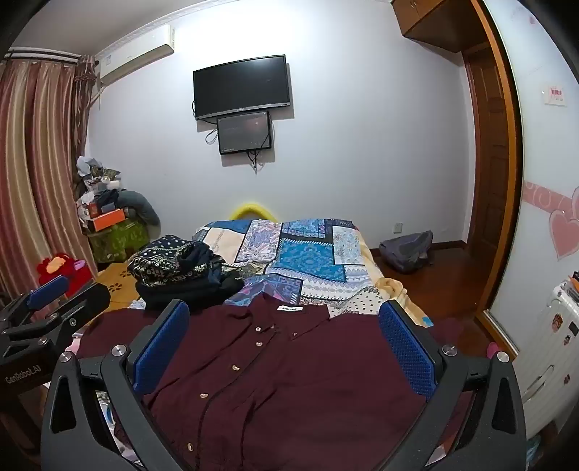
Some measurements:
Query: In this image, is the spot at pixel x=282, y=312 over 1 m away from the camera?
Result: No.
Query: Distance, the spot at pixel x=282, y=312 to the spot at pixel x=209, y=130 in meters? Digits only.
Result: 1.52
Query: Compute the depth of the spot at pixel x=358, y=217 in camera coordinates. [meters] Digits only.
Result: 1.76
